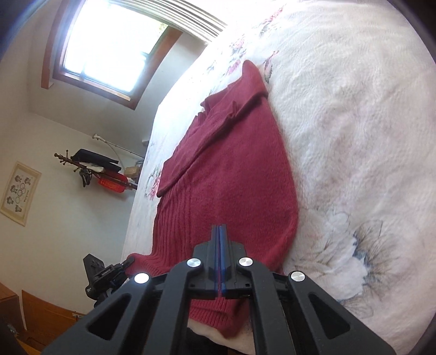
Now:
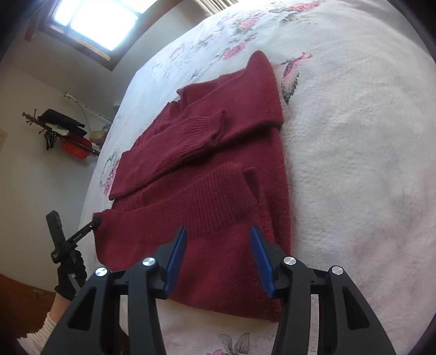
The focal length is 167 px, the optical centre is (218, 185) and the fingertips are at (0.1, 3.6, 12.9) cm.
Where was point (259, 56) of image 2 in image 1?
[247, 63]
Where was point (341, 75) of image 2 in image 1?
[295, 54]
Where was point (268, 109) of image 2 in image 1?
[256, 87]
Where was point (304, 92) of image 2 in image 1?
[276, 73]
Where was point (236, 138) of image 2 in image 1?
[243, 111]
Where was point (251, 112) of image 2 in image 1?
[248, 94]
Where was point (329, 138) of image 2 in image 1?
[291, 87]
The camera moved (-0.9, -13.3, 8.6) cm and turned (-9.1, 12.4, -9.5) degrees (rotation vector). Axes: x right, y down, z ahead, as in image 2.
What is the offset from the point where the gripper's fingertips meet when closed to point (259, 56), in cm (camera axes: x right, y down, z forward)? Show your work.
Match in image 1: (247, 63)
Lens distortion: too large to triangulate
Depth ≈ 20.8 cm
Right of the camera ≈ 6.8 cm
Down from the camera ≈ -21.2 cm
From the fingertips = (right, down, depth) - fingertips = (6.8, -21.2, 20.8) - (0.1, 3.6, 12.9) = (6.7, -24.8, 7.9) cm
Between the fingers? no
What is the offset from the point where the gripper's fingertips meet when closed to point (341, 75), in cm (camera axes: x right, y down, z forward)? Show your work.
Match in image 1: (295, 54)
Lens distortion: noticeable, but triangulation still works here
Corrected for the turn = (295, 54) rotated by (9.1, -12.4, 9.5) degrees = (285, 34)
Parallax in x = 285 - 341 = -56 px
Pixels from centre = 285 - 218 = 67 px
Depth = (focal length × move right - pixels from centre × move ahead) / parallax = (167 × (-0.9) - 67 × 8.6) / (-56) = (-150.3 - 576.2) / (-56) = -726.5 / (-56) = 13.0 cm
Right of the camera ≈ 15.3 cm
Down from the camera ≈ -13.7 cm
From the fingertips = (right, down, depth) - fingertips = (15.3, -13.7, 13.0) - (0.1, 3.6, 12.9) = (15.2, -17.3, 0.1) cm
Between the fingers? no
